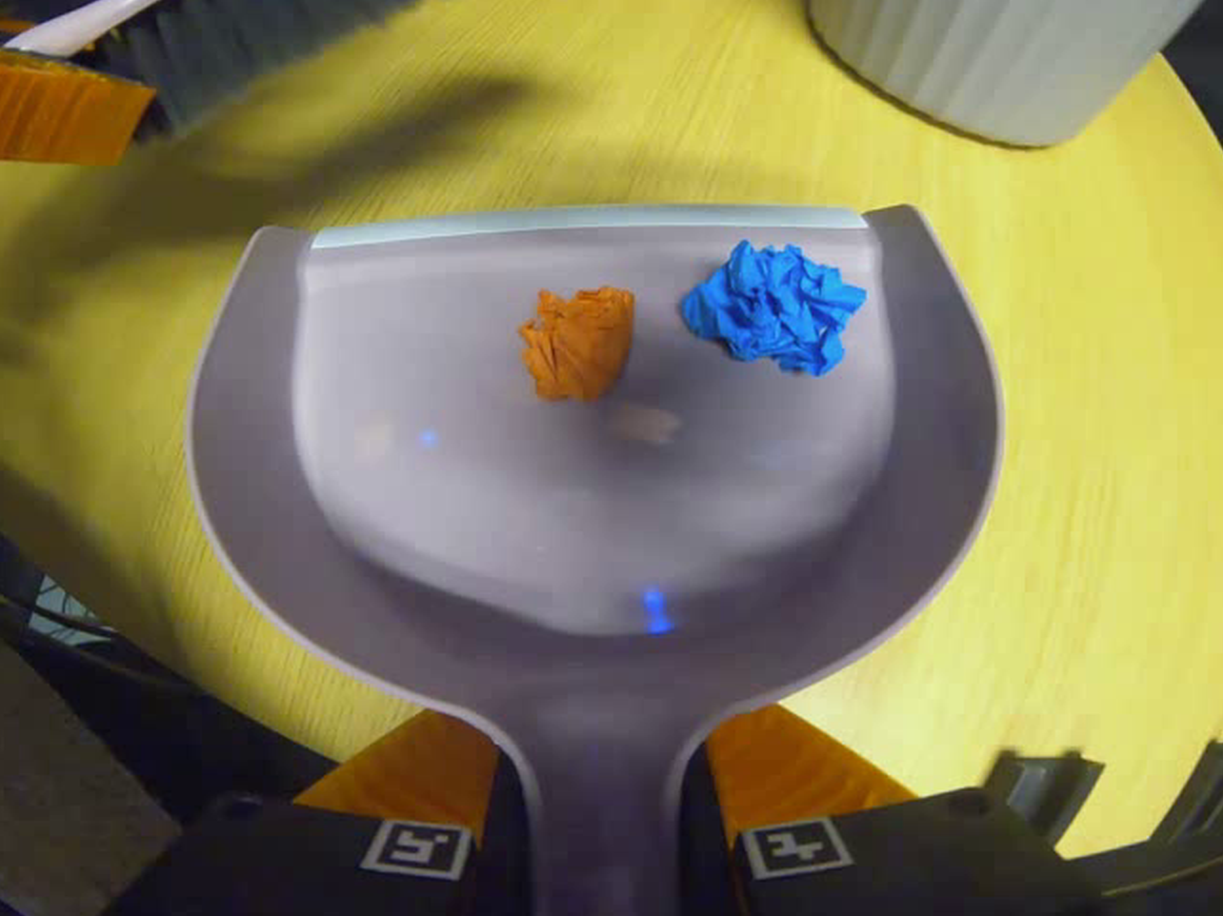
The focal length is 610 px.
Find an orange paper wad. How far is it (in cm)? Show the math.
Pixel: (580, 341)
Endpoints: (522, 343), (631, 343)
Size in pixels = 631 - 522 = 109 px
True size: about 3.2 cm
Depth = focal length * true size / size in pixels = 610 * 3.2 / 109 = 17.9 cm
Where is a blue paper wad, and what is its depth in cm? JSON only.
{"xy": [776, 303], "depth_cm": 16.9}
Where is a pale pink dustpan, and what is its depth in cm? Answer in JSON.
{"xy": [599, 511], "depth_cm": 16.8}
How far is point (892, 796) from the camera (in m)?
0.075
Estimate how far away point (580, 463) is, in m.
0.172
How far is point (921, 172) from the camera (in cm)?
21.9
